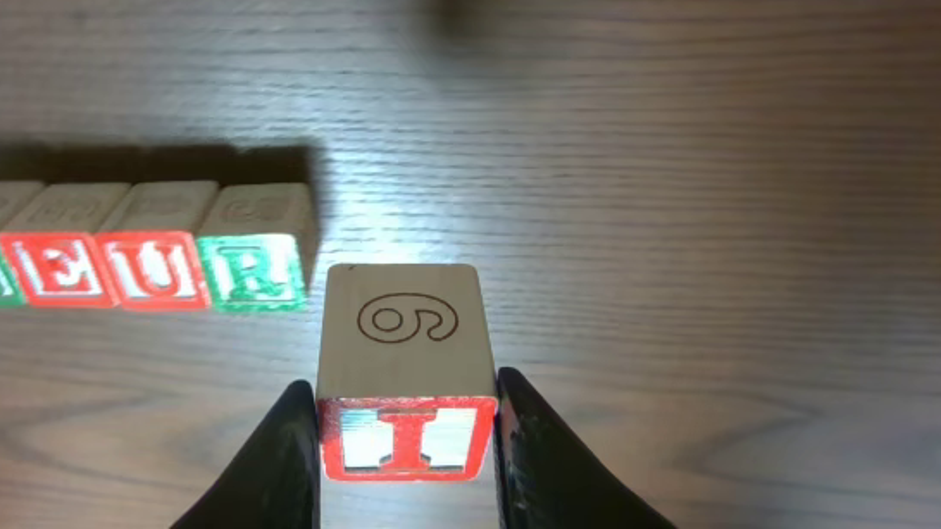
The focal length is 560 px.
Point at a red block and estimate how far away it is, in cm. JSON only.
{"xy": [150, 259], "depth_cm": 16.7}
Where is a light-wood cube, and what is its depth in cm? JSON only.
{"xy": [257, 233], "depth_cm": 16.2}
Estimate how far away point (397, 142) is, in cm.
17.6
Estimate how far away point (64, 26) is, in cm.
16.1
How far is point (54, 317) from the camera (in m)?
0.224
